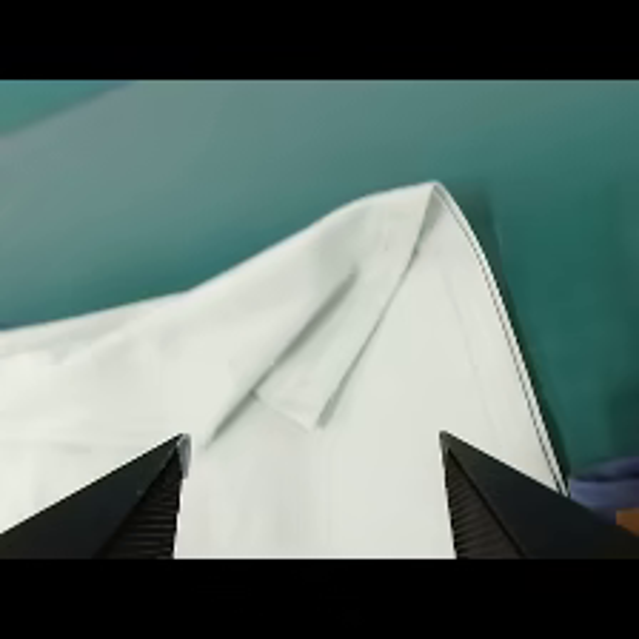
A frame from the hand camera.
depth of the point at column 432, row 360 About 34.6 centimeters
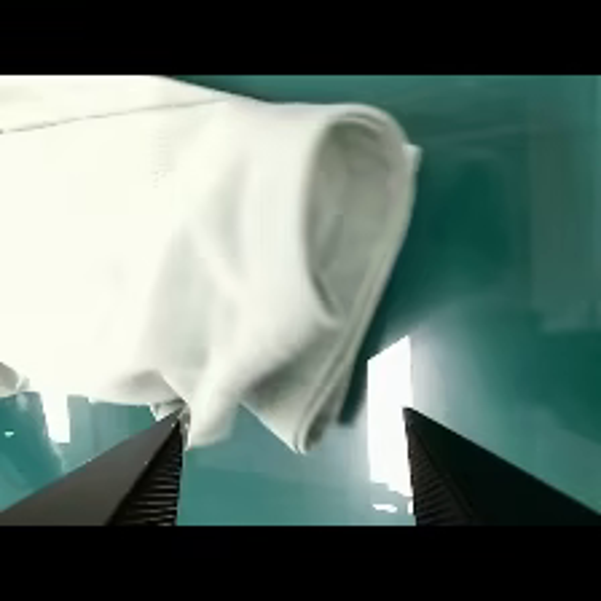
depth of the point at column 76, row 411 About 35.4 centimeters
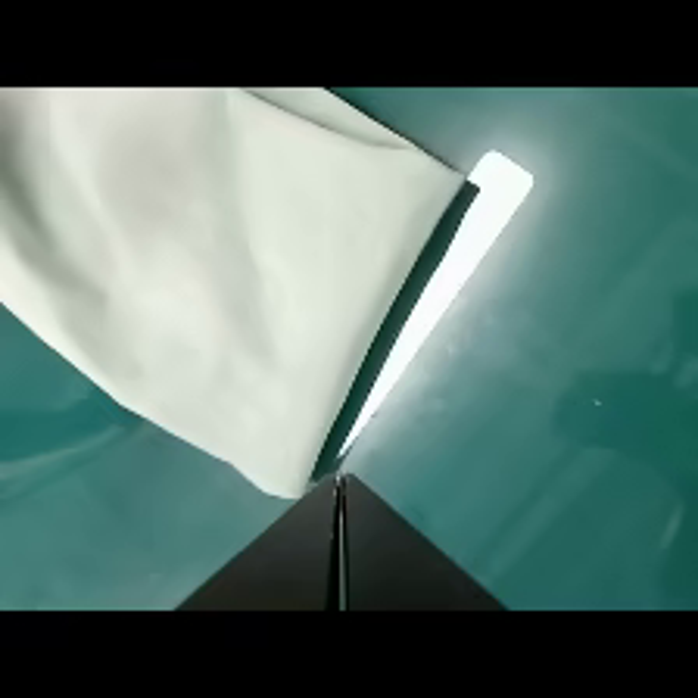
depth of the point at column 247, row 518 About 41.2 centimeters
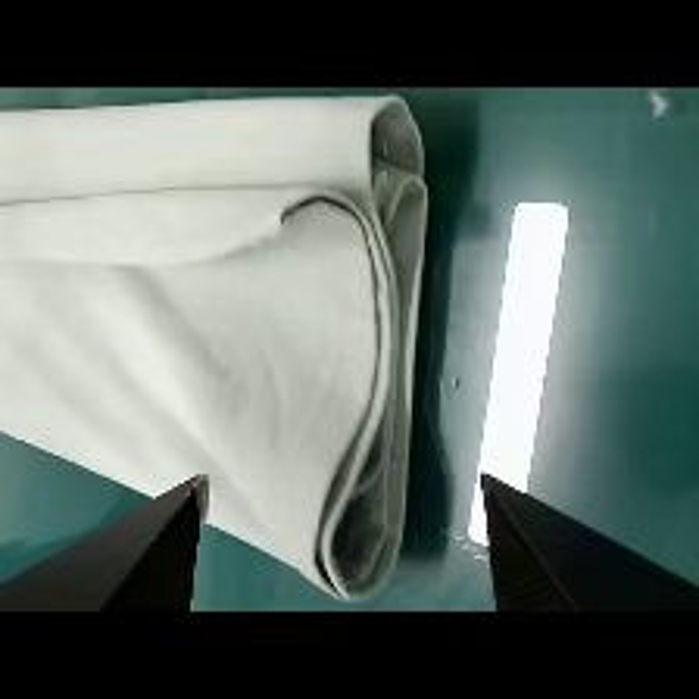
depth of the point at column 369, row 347 About 23.1 centimeters
